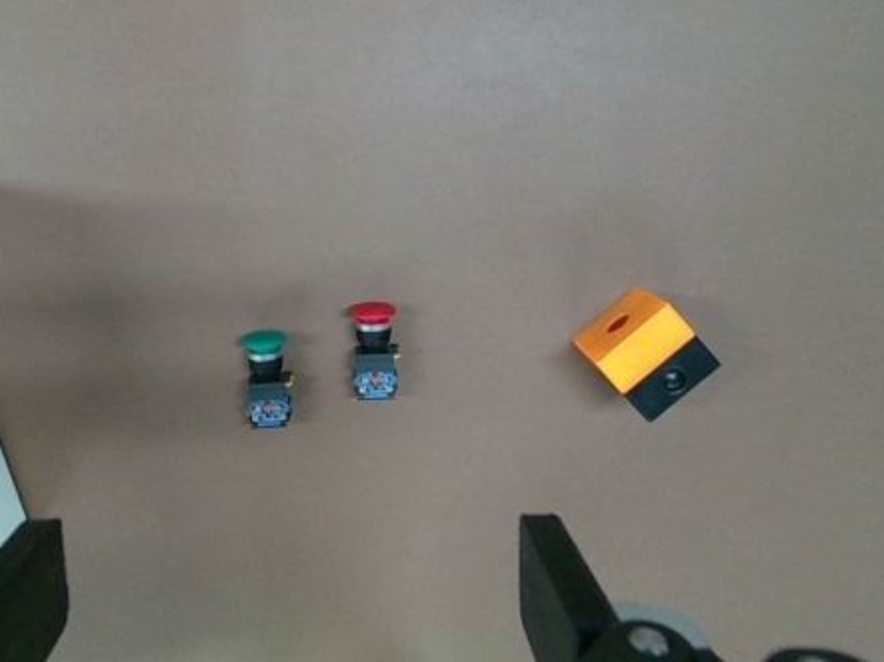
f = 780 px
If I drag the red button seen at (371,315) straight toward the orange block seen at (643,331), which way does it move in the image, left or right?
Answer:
right
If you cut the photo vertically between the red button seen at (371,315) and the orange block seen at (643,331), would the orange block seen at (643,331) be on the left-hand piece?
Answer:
no
